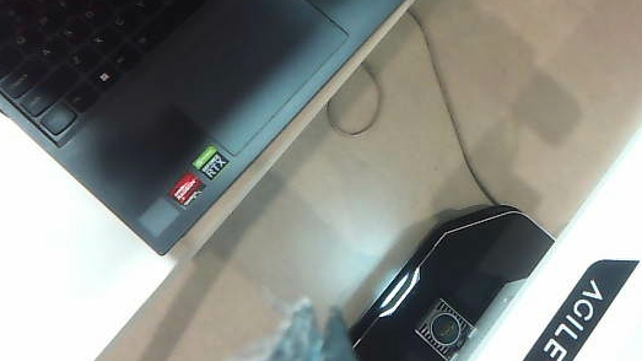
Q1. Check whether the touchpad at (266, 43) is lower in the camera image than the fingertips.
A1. no

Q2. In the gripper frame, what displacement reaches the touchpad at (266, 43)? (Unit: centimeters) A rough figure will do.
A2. 7 centimeters to the left, 8 centimeters down and 31 centimeters forward

